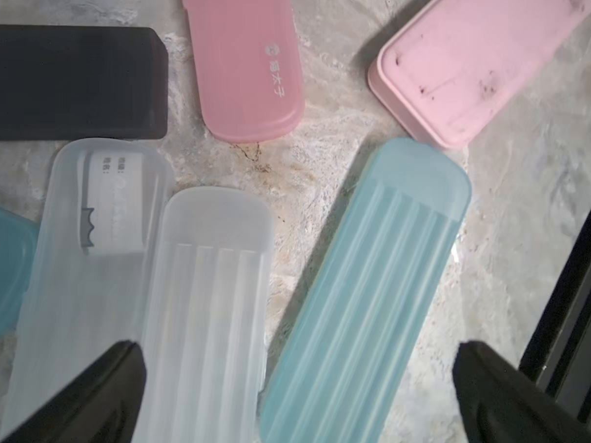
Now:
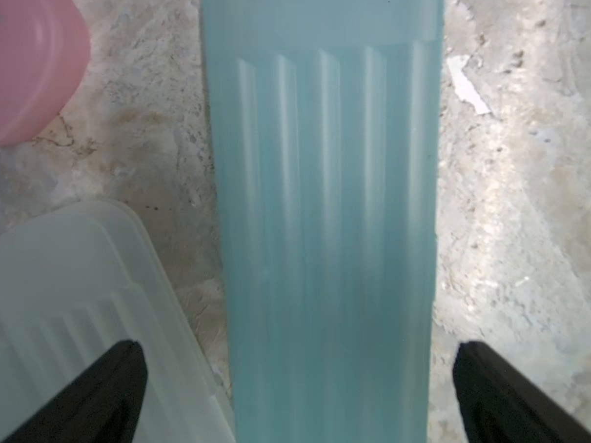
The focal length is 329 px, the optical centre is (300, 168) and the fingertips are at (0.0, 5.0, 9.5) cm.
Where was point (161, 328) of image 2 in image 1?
[259, 289]
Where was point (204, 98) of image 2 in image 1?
[344, 184]
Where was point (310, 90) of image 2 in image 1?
[405, 212]
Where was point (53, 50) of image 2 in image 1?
[287, 116]
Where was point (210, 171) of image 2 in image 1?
[328, 218]
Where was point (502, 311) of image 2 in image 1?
[433, 364]
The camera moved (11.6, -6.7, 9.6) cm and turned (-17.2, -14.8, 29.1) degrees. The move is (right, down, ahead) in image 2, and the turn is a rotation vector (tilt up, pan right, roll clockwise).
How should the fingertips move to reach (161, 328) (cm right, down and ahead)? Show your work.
In image 1: (259, 289)
Lens distortion: small
With the camera's turn undone = (259, 289) rotated by (17.2, 14.8, -29.1) degrees = (379, 173)
Shift in x = 379 - 161 = 218 px
Pixels from centre = 379 - 300 = 79 px
Depth = (focal length * move right - pixels from centre * move ahead) / shift = (329 * 11.6 - 79 * 9.6) / 218 = (3816.4 - 758.4) / 218 = 3058 / 218 = 14.0 cm
Right of the camera ~ -5.9 cm
Down from the camera ~ 6.4 cm
From the fingertips = (right, down, depth) - fingertips = (-5.9, 6.4, 14.0) - (0.0, 5.0, 9.5) = (-5.9, 1.4, 4.5) cm
Between the fingers? no
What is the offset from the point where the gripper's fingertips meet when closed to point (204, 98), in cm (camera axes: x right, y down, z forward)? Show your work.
In image 1: (344, 184)
Lens distortion: small
With the camera's turn undone = (344, 184) rotated by (17.2, 14.8, -29.1) degrees = (412, 35)
Shift in x = 412 - 204 = 208 px
Pixels from centre = 412 - 300 = 112 px
Depth = (focal length * move right - pixels from centre * move ahead) / shift = (329 * 11.6 - 112 * 9.6) / 208 = (3816.4 - 1075.2) / 208 = 2741.2 / 208 = 13.2 cm
Right of the camera ~ -3.9 cm
Down from the camera ~ -2.6 cm
From the fingertips = (right, down, depth) - fingertips = (-3.9, -2.6, 13.2) - (0.0, 5.0, 9.5) = (-3.9, -7.6, 3.7) cm
Between the fingers? no
